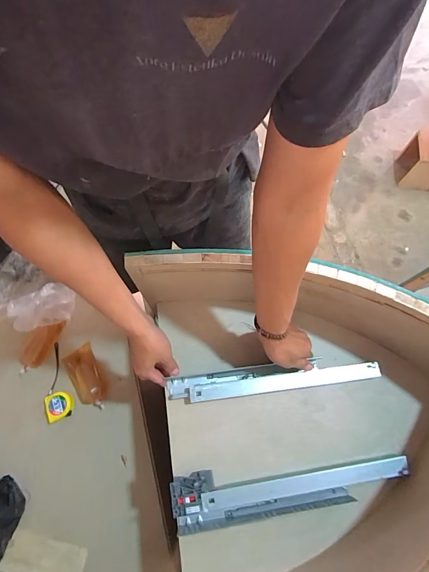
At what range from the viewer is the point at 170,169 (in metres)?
0.357

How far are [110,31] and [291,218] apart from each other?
0.715 ft

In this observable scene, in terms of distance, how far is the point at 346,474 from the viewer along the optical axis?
551 millimetres

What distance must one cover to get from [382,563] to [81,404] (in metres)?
0.743

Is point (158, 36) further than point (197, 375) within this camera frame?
No

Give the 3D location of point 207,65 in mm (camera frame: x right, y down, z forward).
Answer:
(-5, -160, 234)

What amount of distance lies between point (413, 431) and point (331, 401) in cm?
15.5

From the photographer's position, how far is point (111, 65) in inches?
9.00

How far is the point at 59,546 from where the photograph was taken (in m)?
0.764

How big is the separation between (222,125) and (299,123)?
0.094 metres

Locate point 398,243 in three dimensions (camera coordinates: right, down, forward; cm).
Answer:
(94.6, -21.7, 165.2)

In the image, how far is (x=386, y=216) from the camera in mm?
1724

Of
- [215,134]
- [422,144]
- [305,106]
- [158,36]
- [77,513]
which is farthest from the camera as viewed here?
[422,144]

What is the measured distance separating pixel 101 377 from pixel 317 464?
1.938ft

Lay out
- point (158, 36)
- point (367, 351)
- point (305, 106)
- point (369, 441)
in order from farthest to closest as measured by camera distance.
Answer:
point (367, 351) → point (369, 441) → point (305, 106) → point (158, 36)

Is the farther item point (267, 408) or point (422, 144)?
point (422, 144)

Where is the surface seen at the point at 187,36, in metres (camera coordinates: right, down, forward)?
(-0.018, -0.162, 0.208)

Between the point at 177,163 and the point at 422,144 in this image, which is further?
the point at 422,144

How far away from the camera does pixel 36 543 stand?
0.767 metres

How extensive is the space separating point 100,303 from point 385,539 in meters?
0.558

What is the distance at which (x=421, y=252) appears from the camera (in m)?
1.598

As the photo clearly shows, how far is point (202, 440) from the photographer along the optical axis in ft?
1.955

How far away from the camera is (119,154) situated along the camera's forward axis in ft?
0.978
